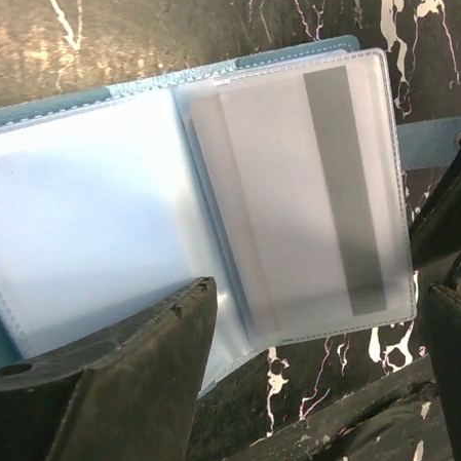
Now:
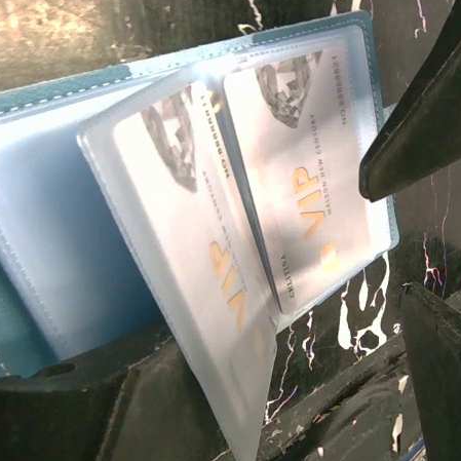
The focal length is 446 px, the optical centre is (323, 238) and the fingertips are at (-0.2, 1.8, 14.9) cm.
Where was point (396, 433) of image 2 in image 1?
[417, 460]
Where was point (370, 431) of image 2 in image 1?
[392, 452]
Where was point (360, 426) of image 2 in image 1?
[383, 444]
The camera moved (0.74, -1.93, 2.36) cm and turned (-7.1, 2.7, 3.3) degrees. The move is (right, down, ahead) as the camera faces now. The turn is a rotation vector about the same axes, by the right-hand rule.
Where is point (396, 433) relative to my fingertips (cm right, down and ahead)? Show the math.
In image 1: (417, 460)
Lens distortion: small
Corrected for the turn = (417, 460) rotated by (7.1, -2.7, -3.3) degrees = (401, 388)
Shift in y = 388 − 433 = -45 px
Pixels from centre = 388 − 238 = 150 px
Depth = (focal length × move down − pixels from centre × move ahead) ÷ shift = (446 × (-1.93) − 150 × 2.36) ÷ (-45) = (-860.78 − 354) ÷ (-45) = -1214.78 ÷ (-45) = 27.0 cm
Right of the camera ≈ 4.5 cm
Down from the camera ≈ 12.0 cm
Offset = (right, down, depth) − fingertips = (4.5, 12.0, 27.0) − (-0.2, 1.8, 14.9) = (4.7, 10.2, 12.1) cm
Would the fingertips close on that exact spot? no
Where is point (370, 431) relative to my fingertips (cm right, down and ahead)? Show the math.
In image 1: (392, 452)
Lens distortion: small
Corrected for the turn = (392, 452) rotated by (7.1, -2.7, -3.3) degrees = (378, 383)
Shift in y = 383 − 431 = -48 px
Pixels from centre = 383 − 238 = 145 px
Depth = (focal length × move down − pixels from centre × move ahead) ÷ shift = (446 × (-1.93) − 145 × 2.36) ÷ (-48) = (-860.78 − 342.2) ÷ (-48) = -1202.98 ÷ (-48) = 25.1 cm
Right of the camera = (x − centre x) × depth ÷ focal length = (370 − 323) × 25.1 ÷ 446 = 2.6 cm
Down from the camera = (y − centre y) × depth ÷ focal length = (431 − 238) × 25.1 ÷ 446 = 10.9 cm
Offset = (right, down, depth) − fingertips = (2.6, 10.9, 25.1) − (-0.2, 1.8, 14.9) = (2.8, 9.1, 10.2) cm
Would the fingertips close on that exact spot? no
